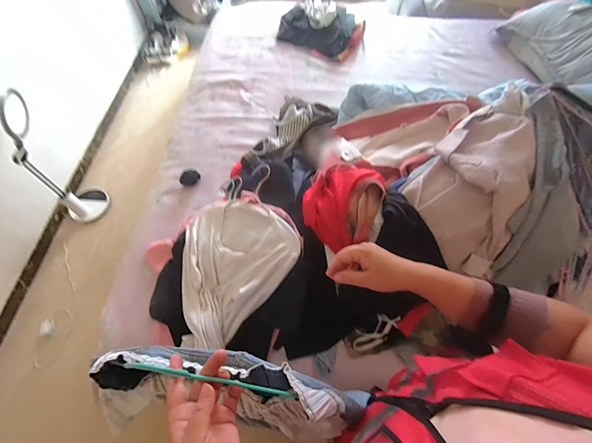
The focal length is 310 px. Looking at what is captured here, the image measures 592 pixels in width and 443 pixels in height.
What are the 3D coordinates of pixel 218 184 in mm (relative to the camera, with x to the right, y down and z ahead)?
(-287, -138, 1144)

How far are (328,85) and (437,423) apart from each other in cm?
137.6

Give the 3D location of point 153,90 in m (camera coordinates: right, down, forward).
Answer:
(-0.897, -0.830, 1.946)

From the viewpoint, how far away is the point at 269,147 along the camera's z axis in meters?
1.13

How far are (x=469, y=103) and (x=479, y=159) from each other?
1.076ft

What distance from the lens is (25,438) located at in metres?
1.29

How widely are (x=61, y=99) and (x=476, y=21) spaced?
208.8 centimetres

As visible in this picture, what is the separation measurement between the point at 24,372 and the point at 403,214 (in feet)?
5.12

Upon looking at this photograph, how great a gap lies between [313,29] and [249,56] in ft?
1.15

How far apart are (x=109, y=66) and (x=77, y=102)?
354 mm

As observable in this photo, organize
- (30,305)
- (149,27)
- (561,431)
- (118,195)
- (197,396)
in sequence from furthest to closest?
(149,27)
(118,195)
(30,305)
(197,396)
(561,431)

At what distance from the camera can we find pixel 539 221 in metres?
0.75

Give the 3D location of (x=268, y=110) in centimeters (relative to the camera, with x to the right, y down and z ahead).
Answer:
(-11.6, -46.3, 128.6)

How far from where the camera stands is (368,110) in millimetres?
1066

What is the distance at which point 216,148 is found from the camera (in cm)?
121.2

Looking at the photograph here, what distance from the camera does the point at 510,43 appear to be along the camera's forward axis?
1441 mm

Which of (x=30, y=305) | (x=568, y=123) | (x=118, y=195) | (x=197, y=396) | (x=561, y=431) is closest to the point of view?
(x=561, y=431)

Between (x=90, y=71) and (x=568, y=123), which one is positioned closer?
(x=568, y=123)

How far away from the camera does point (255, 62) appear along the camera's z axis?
56.56 inches

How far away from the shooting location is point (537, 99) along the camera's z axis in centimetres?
83.0

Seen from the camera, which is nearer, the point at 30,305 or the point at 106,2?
the point at 30,305

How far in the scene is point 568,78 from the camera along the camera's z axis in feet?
4.19

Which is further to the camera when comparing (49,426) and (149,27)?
(149,27)
